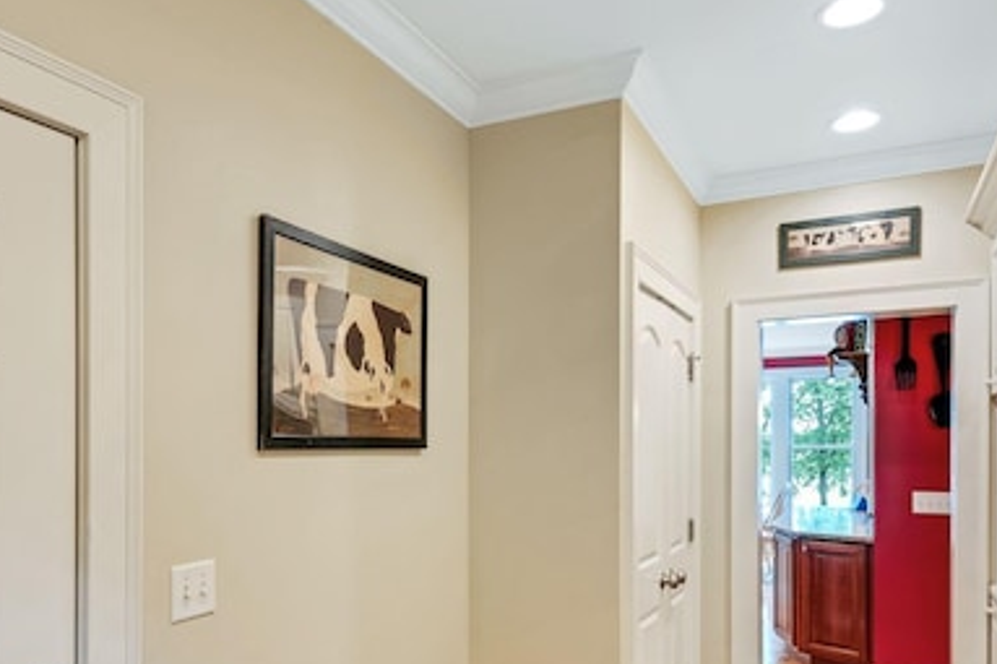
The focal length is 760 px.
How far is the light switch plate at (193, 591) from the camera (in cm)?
160.4
